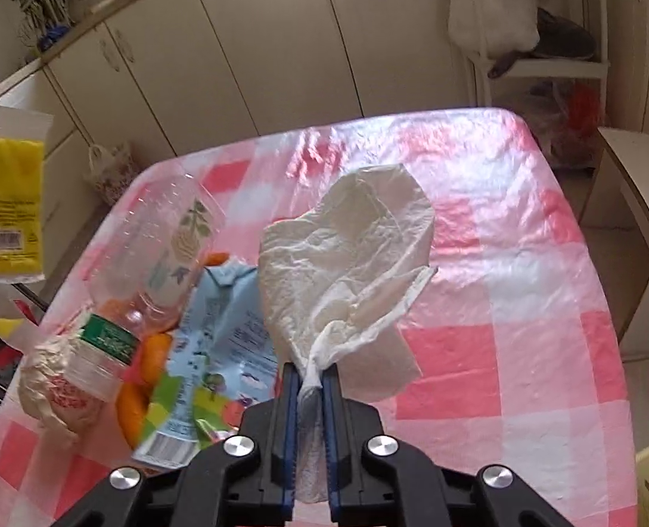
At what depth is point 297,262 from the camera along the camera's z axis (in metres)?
0.13

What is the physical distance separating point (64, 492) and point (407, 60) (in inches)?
45.45

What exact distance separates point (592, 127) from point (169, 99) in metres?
1.33

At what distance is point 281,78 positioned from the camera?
1.05 metres

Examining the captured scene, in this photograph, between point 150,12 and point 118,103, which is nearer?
point 150,12

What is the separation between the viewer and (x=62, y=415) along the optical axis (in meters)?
0.19

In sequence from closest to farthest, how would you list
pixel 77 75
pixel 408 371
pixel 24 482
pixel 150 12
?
1. pixel 408 371
2. pixel 24 482
3. pixel 150 12
4. pixel 77 75

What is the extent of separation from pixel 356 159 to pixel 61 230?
1.33 m

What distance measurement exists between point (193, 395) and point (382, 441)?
0.13 metres

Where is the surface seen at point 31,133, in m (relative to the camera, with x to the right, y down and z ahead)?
(-0.222, -0.105, 0.201)

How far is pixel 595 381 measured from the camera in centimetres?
14.8

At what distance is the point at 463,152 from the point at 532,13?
0.62m

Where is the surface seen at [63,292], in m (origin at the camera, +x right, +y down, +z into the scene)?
(-0.294, 0.029, 0.338)

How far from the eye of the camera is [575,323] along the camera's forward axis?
17.4cm

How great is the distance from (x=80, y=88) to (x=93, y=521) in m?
1.56

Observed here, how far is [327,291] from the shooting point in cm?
12.4

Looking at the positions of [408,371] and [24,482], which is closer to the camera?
[408,371]

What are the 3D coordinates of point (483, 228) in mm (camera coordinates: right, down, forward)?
(113, -26, 243)

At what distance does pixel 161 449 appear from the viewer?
0.15m

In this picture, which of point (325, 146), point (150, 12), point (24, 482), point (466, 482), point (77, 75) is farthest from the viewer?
point (77, 75)

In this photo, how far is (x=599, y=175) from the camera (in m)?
0.60

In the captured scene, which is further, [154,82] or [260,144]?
[154,82]

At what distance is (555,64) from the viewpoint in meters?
0.63
